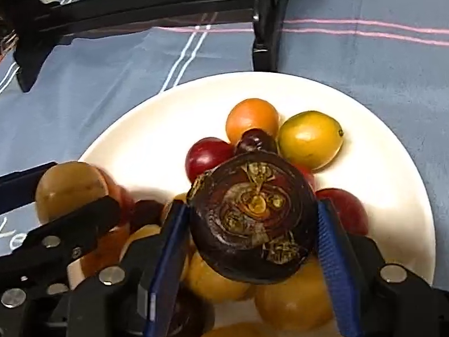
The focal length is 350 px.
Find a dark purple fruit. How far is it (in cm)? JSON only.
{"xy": [254, 224], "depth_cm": 10.5}
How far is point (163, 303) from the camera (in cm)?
7.6
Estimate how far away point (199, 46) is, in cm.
35.6
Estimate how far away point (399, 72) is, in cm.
25.8
